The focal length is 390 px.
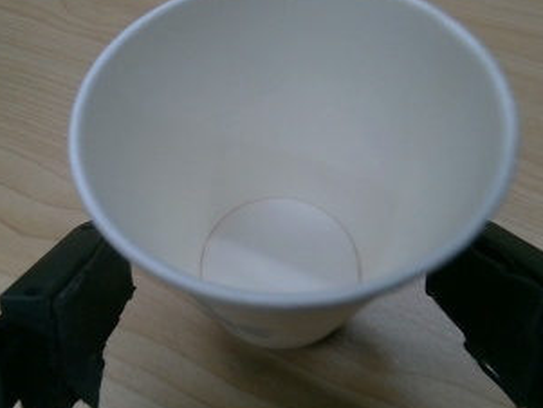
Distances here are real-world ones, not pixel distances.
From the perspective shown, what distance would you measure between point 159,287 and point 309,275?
5.3 cm

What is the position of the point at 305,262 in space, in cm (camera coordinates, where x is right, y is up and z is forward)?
(1.0, -1.7, 11.3)

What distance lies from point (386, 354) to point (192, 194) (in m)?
0.08

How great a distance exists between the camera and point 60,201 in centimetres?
14.9

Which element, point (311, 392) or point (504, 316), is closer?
point (504, 316)

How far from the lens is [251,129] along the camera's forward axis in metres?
0.11

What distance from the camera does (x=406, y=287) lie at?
13.3cm

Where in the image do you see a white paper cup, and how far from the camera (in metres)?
(293, 159), 0.104 metres

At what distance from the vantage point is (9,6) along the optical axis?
0.711ft

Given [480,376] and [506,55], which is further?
[506,55]

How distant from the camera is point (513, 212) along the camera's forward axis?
5.82 inches

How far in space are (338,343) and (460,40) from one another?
9.2cm

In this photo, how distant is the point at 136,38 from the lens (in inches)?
2.63

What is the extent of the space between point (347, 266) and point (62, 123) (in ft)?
0.46

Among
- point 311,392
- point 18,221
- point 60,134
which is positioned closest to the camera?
point 311,392

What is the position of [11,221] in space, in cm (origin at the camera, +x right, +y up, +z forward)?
(-10.1, -0.7, 14.4)

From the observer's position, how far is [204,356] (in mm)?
120

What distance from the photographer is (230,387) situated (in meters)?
0.12
